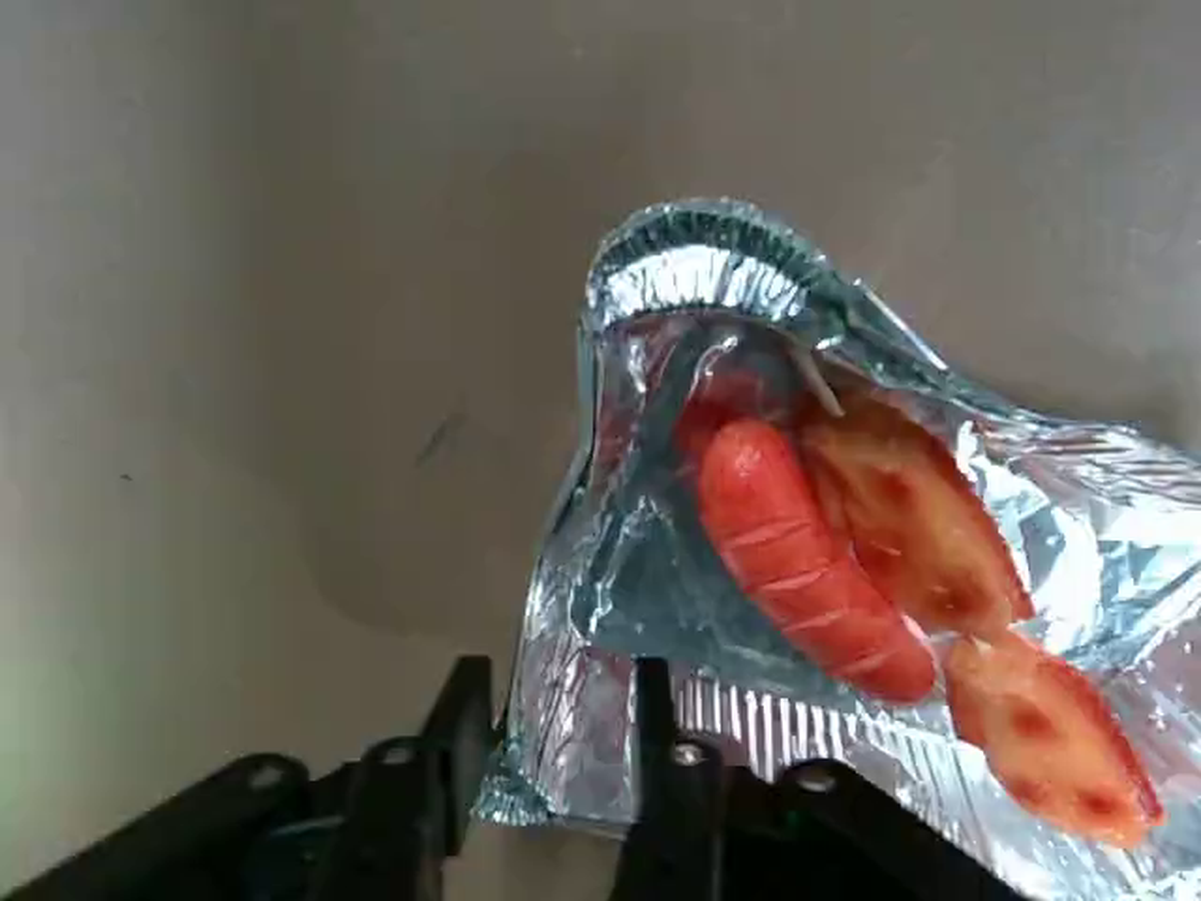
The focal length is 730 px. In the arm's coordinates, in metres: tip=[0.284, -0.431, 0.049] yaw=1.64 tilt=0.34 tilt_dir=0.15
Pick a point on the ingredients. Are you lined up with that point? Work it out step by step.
Ingredients: at (845, 562)
Spot straight below the gripper: (567, 638)
Gap right in the image ≈ 0.069 m
Gap up in the image ≈ 0.010 m
Image right, in the arm's axes = (cos(yaw), sin(yaw)) = (cos(1.64), sin(1.64)) = (-0.069, 0.998)
Image up, in the arm's axes = (-sin(yaw), cos(yaw)) = (-0.998, -0.069)
Move = gap right * image right + gap up * image up = 0.069 * (-0.069, 0.998) + 0.010 * (-0.998, -0.069) = (-0.015, 0.068) m
New position = tip + move = (0.284, -0.431) + (-0.015, 0.068) = (0.269, -0.363) m
Distance to move = sqrt((-0.015)^2 + 0.068^2) = 0.070 m
Lined up (within 0.02 m)? 0.070 >= 0.02, so no
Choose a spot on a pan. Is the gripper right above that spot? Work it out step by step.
Pan: at (648, 545)
Spot straight below the gripper: (567, 638)
Gap right in the image ≈ 0.020 m
Gap up in the image ≈ 0.014 m
Image right, in the arm's axes = (cos(yaw), sin(yaw)) = (cos(1.64), sin(1.64)) = (-0.069, 0.998)
Image up, in the arm's axes = (-sin(yaw), cos(yaw)) = (-0.998, -0.069)
Move = gap right * image right + gap up * image up = 0.020 * (-0.069, 0.998) + 0.014 * (-0.998, -0.069) = (-0.015, 0.019) m
New position = tip + move = (0.284, -0.431) + (-0.015, 0.019) = (0.269, -0.412) m
Distance to move = sqrt((-0.015)^2 + 0.019^2) = 0.024 m
Lined up (within 0.02 m)? 0.024 >= 0.02, so no
